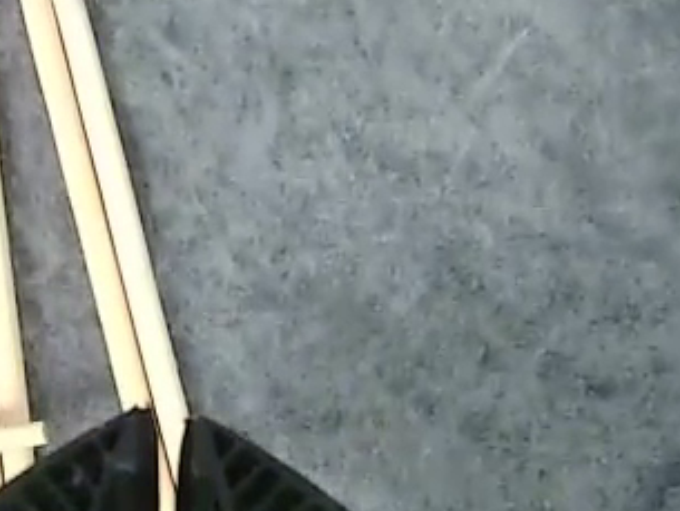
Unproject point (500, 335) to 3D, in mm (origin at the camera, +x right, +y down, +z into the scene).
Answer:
(30, 15, 195)

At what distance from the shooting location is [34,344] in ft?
0.586

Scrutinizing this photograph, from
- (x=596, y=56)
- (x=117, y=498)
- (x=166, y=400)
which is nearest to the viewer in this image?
(x=117, y=498)

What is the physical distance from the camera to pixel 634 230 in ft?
0.656

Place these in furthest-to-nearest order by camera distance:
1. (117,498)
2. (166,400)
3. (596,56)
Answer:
1. (596,56)
2. (166,400)
3. (117,498)

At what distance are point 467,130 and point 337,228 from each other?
3.1 centimetres

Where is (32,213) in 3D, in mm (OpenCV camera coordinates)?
(-56, -8, 180)

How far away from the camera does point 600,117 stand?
20.0 cm

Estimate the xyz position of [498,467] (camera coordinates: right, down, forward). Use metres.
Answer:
(0.030, 0.040, 0.193)

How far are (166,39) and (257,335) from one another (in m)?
0.058

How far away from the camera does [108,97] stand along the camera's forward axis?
180 millimetres

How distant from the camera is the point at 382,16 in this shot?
19.5 centimetres

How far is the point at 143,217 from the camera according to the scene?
0.183m

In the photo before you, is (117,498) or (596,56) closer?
(117,498)

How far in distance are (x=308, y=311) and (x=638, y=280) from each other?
0.064 metres

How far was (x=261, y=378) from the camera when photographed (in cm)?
18.6

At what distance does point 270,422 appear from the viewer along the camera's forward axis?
0.186 metres

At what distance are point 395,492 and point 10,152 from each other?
0.313 ft

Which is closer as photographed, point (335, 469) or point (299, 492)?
point (299, 492)

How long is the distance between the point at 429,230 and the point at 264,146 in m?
0.035

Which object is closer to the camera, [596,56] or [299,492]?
[299,492]

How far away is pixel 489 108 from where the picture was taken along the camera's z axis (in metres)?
0.197

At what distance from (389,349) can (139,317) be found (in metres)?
0.047
